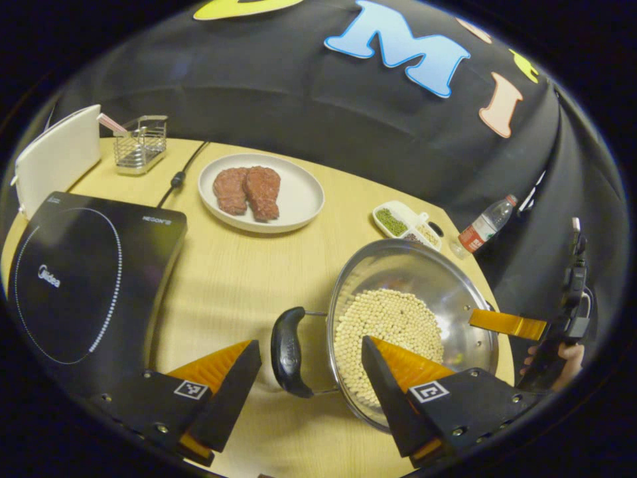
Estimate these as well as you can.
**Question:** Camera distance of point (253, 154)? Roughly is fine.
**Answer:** about 0.39 meters

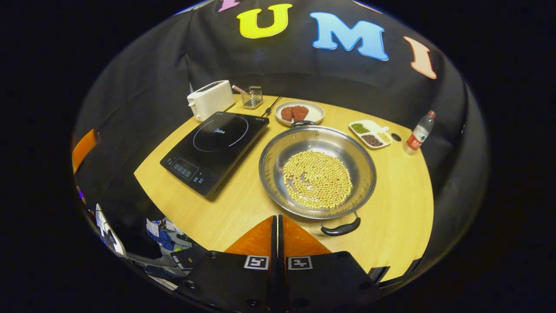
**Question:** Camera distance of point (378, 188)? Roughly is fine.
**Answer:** about 0.29 meters

